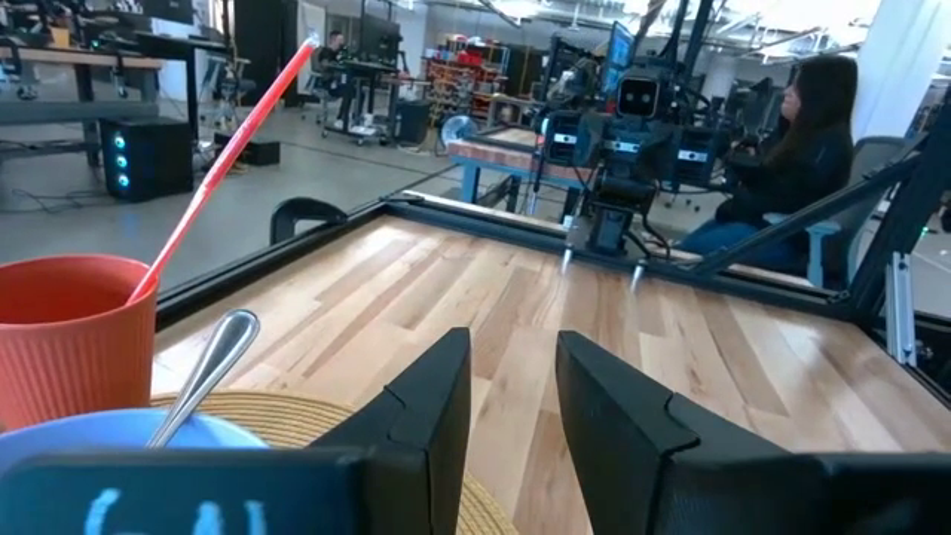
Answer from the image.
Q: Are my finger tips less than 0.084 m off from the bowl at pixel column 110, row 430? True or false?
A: false
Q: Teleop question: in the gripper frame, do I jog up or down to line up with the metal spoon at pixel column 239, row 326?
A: Go down.
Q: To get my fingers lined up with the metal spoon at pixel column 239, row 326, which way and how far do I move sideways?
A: I'd say 0.132 m to the left.
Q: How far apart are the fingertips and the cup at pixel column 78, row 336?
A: 0.221 m in a straight line.
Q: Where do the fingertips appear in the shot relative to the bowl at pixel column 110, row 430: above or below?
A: The fingertips appear above the bowl at pixel column 110, row 430 in the shot.
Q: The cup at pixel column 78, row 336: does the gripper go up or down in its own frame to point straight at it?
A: The gripper should go down.
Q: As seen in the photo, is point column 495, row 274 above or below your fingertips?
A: Point column 495, row 274 appears above the fingertips in the photo.
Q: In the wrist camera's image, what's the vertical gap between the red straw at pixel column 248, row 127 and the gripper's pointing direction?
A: Jog 0.041 m up.
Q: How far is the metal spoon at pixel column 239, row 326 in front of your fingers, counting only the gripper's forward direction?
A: I'd say 0.123 m.
